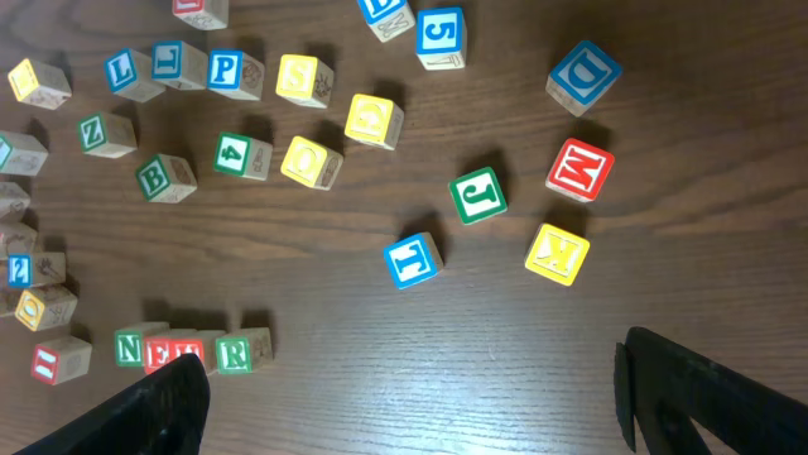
If the yellow-faced block at <559, 248> were pushed to the right in the image, would it end up nearer the photo's centre?
no
Where should a highlight box go to cover the yellow-faced block at <559, 248>, right or left?
right
